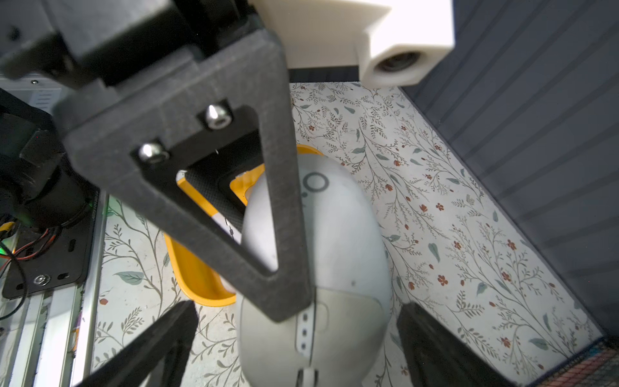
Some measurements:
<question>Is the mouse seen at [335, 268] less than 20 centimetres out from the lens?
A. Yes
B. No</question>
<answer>A</answer>
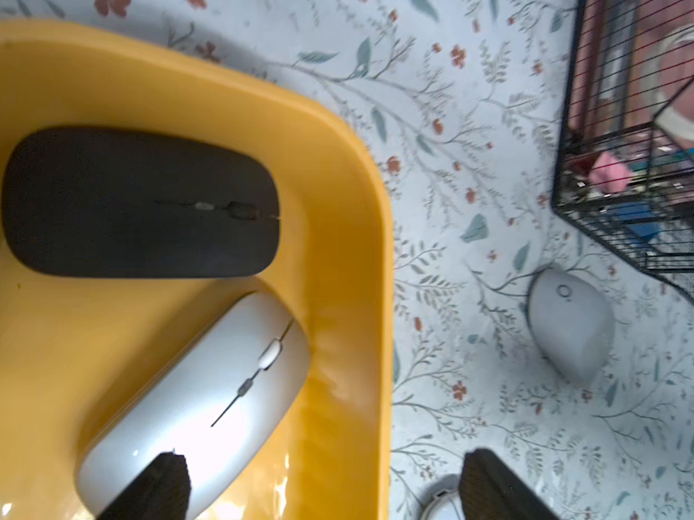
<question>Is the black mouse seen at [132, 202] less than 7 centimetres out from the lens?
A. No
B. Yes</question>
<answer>A</answer>
